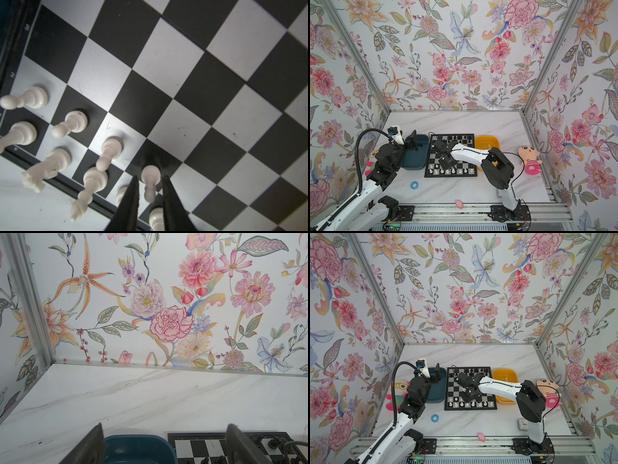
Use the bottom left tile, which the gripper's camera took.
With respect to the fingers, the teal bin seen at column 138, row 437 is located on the left.
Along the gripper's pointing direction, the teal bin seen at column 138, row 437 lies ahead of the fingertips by 0.139 m.
